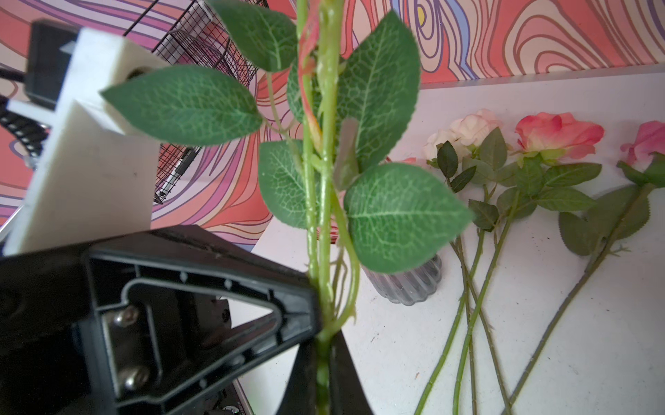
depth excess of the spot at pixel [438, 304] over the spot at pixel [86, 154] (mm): 234
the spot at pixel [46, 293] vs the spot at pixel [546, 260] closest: spot at pixel [46, 293]
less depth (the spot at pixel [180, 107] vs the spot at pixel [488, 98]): spot at pixel [180, 107]
